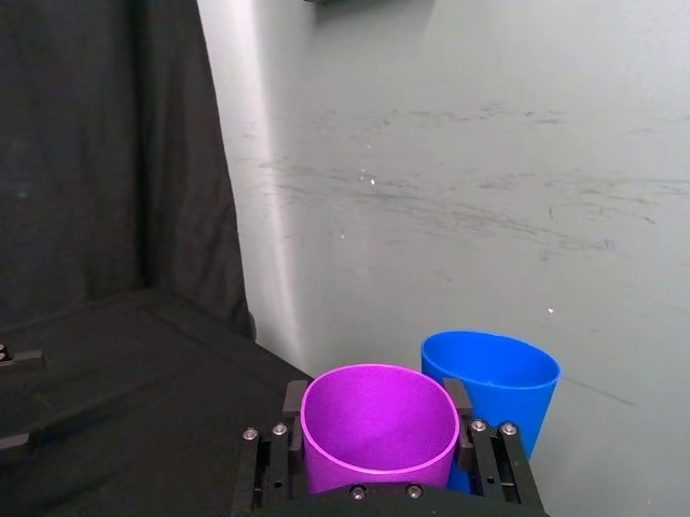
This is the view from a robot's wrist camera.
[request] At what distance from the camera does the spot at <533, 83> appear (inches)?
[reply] Roughly 19.5 in
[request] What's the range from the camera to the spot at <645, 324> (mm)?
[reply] Roughly 470 mm
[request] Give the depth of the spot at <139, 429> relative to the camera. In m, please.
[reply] Roughly 0.428 m
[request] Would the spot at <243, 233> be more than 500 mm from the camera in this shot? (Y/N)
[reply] Y
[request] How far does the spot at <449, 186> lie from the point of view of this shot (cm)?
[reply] Roughly 61.8 cm
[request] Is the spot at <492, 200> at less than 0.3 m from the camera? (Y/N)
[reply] N
